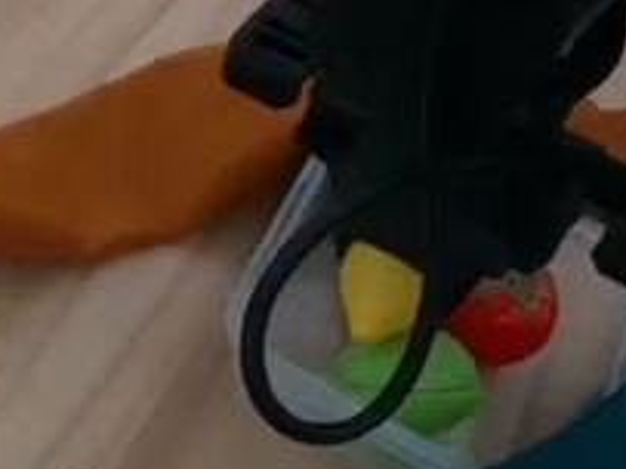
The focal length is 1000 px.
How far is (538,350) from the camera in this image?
0.473 metres

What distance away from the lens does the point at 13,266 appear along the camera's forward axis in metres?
0.455

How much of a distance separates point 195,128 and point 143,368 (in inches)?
4.84

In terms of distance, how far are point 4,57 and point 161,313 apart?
17.0 centimetres

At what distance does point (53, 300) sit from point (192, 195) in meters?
0.085

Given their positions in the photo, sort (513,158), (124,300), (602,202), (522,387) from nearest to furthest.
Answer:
(513,158) → (602,202) → (124,300) → (522,387)

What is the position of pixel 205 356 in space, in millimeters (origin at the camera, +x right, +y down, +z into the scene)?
(-51, 57, 460)

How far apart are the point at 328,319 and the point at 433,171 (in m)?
0.190

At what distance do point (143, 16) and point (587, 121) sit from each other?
25.5 cm

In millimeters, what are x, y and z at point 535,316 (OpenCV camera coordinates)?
(98, 38, 467)

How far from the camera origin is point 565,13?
26.4cm

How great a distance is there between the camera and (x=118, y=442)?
16.62 inches

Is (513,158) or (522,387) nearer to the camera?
(513,158)

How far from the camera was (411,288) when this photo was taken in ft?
1.414

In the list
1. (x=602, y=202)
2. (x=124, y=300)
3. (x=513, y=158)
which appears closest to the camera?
(x=513, y=158)

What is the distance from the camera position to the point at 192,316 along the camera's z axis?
1.541 ft

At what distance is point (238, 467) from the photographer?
1.421ft

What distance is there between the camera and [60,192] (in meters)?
0.466

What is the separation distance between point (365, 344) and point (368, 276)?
3.1cm

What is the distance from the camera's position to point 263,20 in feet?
1.281

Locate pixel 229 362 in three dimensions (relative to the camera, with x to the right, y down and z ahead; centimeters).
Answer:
(-3.9, 6.0, 46.2)

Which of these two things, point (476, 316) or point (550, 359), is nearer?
point (476, 316)

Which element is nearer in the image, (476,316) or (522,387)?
(476,316)
